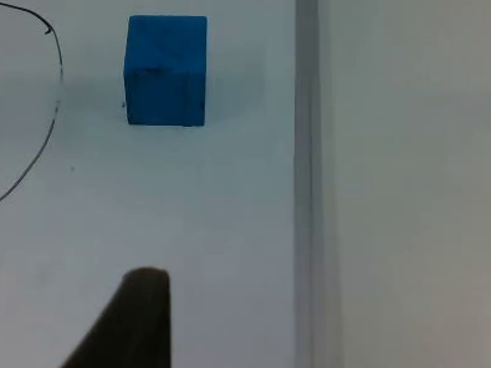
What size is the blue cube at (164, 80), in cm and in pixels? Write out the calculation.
Actual span: about 6.7 cm
Edges: (164, 124), (166, 16)
Apparent span = sqrt((166 - 164)^2 + (124 - 16)^2) = 108 px
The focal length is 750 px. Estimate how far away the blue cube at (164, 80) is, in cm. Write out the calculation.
Distance = focal length * actual span / apparent span = 750 * 6.7 / 108 = 46.5 cm
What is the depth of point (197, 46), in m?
0.450
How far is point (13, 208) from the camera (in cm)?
43.6
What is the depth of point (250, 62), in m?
0.512
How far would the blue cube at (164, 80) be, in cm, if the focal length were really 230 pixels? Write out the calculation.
Distance = focal length * actual span / apparent span = 230 * 6.7 / 108 = 14.3 cm
